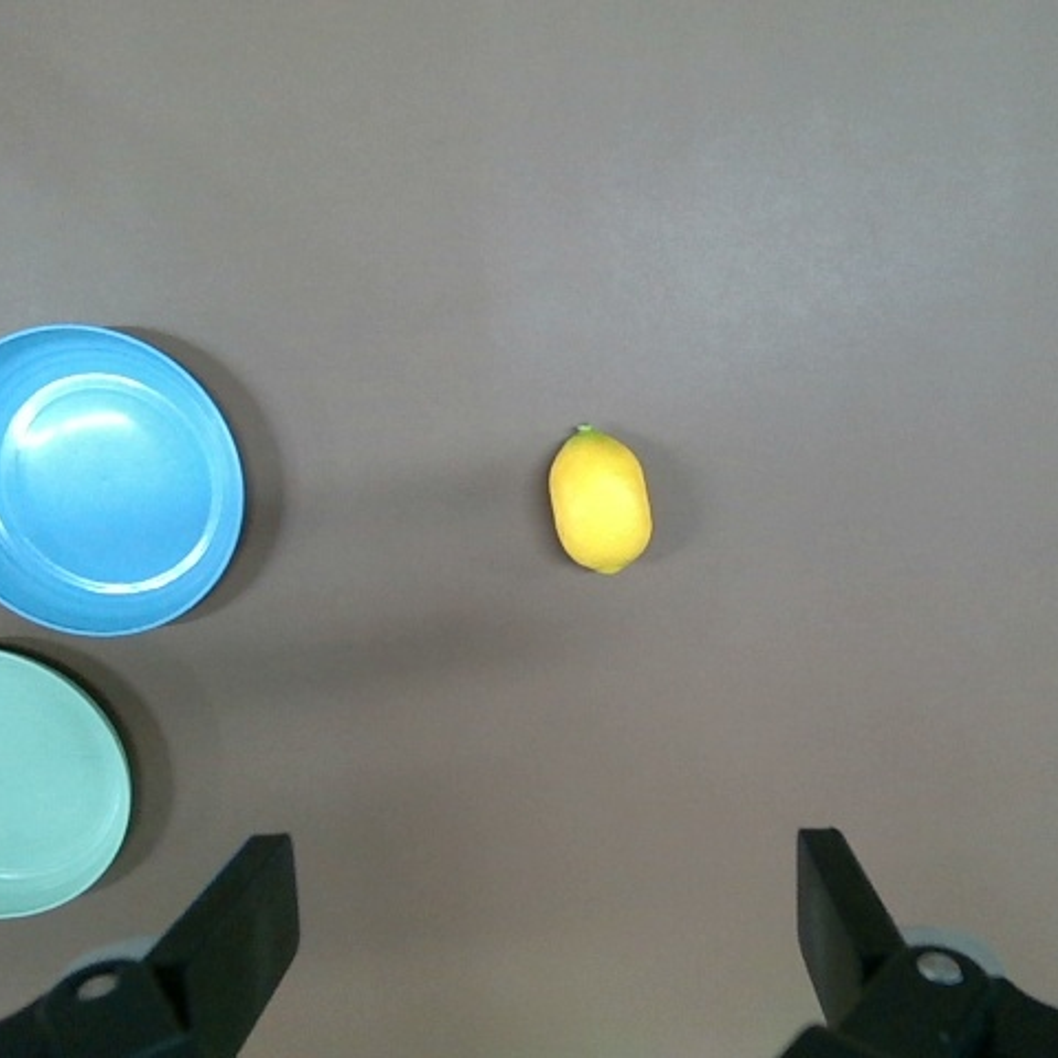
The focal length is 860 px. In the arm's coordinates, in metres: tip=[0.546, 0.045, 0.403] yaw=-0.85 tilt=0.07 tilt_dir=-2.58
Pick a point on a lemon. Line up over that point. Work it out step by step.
Lemon: at (602, 512)
Spot straight below the gripper: (587, 524)
Error right in the picture: about 0.010 m
Error up in the picture: about 0.007 m
Picture right, in the arm's axes = (cos(yaw), sin(yaw)) = (cos(-0.85), sin(-0.85)) = (0.660, -0.751)
Picture up, in the arm's axes = (-sin(yaw), cos(yaw)) = (0.751, 0.660)
Move = error right * picture right + error up * picture up = 0.010 * (0.660, -0.751) + 0.007 * (0.751, 0.660) = (0.012, -0.003) m
Goal = tip + move = (0.546, 0.045) + (0.012, -0.003) = (0.558, 0.042) m
Distance to move = sqrt(0.012^2 + (-0.003)^2) = 0.012 m
Lined up to begin with (within 0.02 m)? 0.012 < 0.02, so yes
